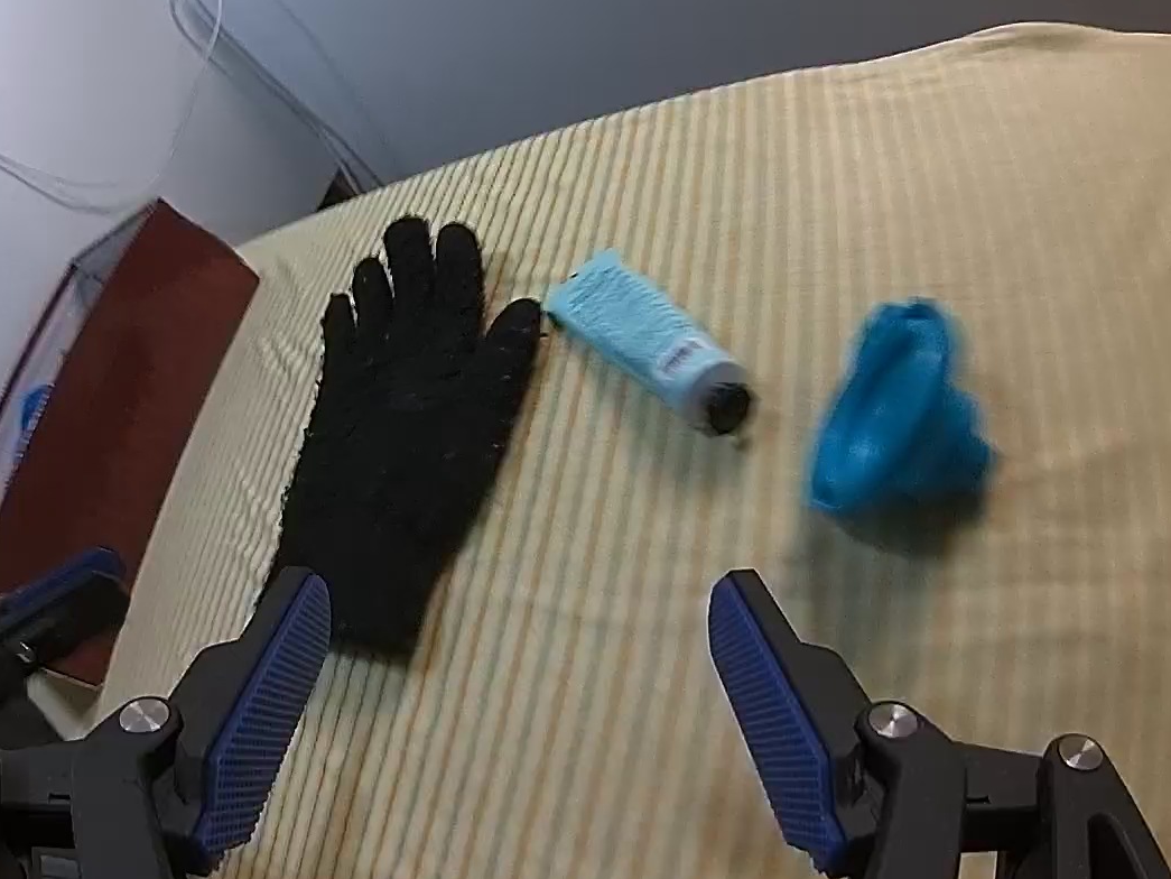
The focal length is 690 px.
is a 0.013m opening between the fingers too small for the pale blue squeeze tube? yep
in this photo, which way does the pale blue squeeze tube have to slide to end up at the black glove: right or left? left
